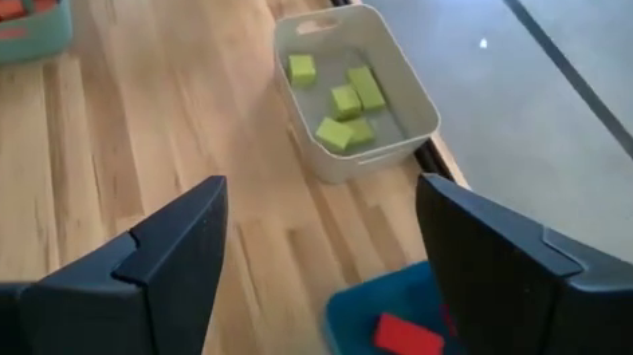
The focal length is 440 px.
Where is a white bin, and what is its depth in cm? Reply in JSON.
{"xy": [341, 34], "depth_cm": 57.5}
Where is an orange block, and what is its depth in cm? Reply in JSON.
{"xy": [11, 10], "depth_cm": 54.4}
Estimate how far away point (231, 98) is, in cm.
55.1
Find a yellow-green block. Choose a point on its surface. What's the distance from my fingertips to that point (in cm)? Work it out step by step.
Where the fingertips would meet: pixel (328, 191), depth ~ 10.9 cm
Yellow-green block: pixel (362, 81), depth ~ 56.3 cm
Forward = object depth - fingertip depth = 56.3 - 10.9 = 45.4 cm
Right of the fingertips ~ 8.8 cm
Down from the fingertips ~ -6.6 cm
Distance = sqrt(forward**2 + right**2 + down**2) = sqrt(45.4**2 + 8.8**2 + (-6.6)**2) = 46.7 cm
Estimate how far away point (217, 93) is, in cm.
55.2
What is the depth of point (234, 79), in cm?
56.6
